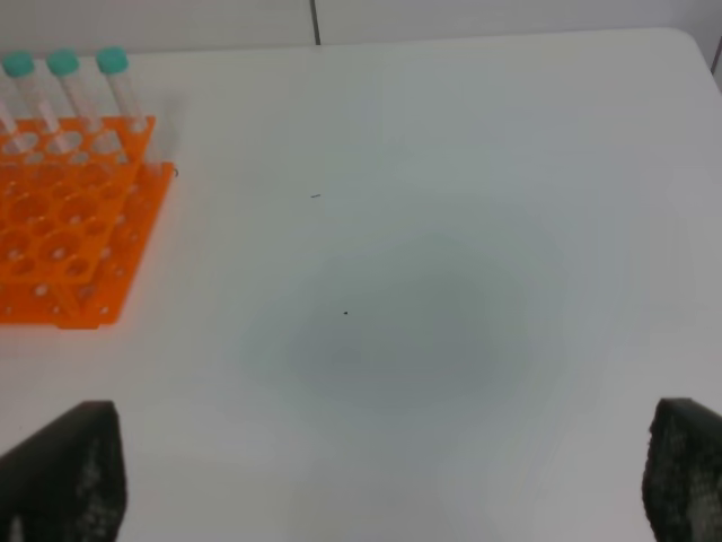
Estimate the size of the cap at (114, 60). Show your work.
True size ≈ 1.8 cm
Endpoints: (97, 64), (127, 57)
Size in the image = √((127 − 97)² + (64 − 57)²) = 31 px
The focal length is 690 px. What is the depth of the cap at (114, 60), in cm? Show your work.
Depth = focal length × true size / size in the image = 690 × 1.8 / 31 = 40.1 cm
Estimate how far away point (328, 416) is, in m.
0.350
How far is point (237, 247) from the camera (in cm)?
42.6
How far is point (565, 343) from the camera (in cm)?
37.9
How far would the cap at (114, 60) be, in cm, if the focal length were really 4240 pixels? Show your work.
Depth = focal length × true size / size in the image = 4240 × 1.8 / 31 = 246.2 cm
